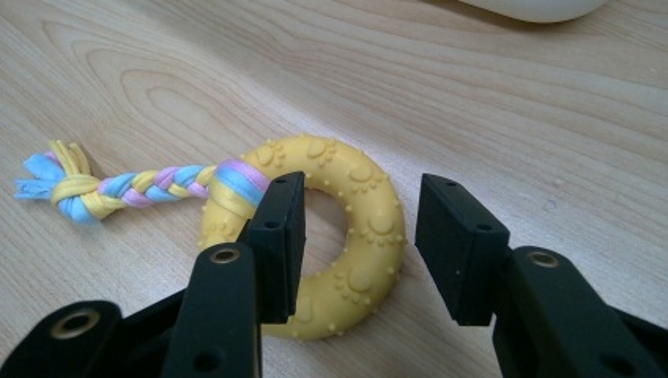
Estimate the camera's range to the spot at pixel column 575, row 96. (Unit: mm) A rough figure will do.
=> 138 mm
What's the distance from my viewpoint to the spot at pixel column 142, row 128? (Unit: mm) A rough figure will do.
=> 159 mm
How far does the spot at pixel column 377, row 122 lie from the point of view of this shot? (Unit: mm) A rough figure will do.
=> 145 mm
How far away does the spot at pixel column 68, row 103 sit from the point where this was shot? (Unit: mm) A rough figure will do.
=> 171 mm
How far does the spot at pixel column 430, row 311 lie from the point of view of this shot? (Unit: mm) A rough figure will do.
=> 114 mm
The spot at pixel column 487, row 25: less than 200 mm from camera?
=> yes
